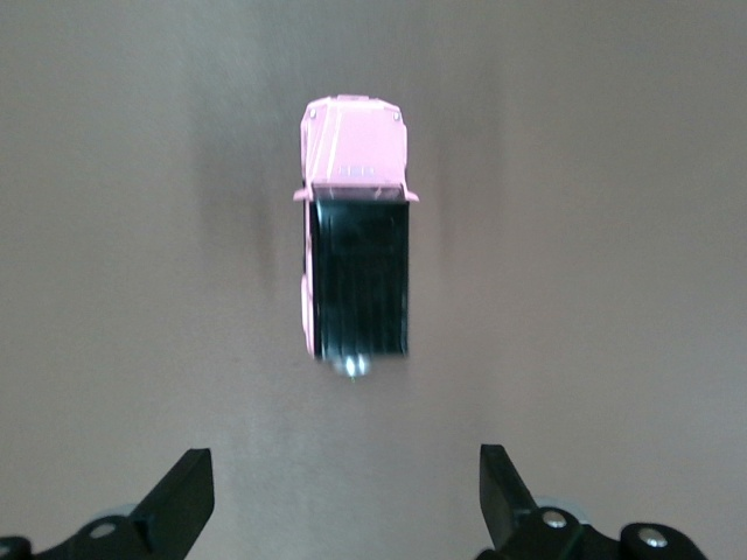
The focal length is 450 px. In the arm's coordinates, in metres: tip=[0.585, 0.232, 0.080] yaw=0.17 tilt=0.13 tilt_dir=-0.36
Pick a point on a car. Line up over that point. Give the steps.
Car: pixel (356, 197)
Spot straight below the gripper: (340, 375)
Offset right in the picture ≈ 0.008 m
Offset up in the picture ≈ 0.092 m
Picture right, in the arm's axes = (cos(yaw), sin(yaw)) = (cos(0.17), sin(0.17)) = (0.986, 0.169)
Picture up, in the arm's axes = (-sin(yaw), cos(yaw)) = (-0.169, 0.986)
Move = offset right · picture right + offset up · picture up = 0.008 · (0.986, 0.169) + 0.092 · (-0.169, 0.986) = (-0.008, 0.092) m
New position = tip + move = (0.585, 0.232) + (-0.008, 0.092) = (0.577, 0.324) m
Distance to move = √((-0.008)² + 0.092²) = 0.092 m
Lined up to begin with (within 0.02 m)? 0.092 ≥ 0.02, so no
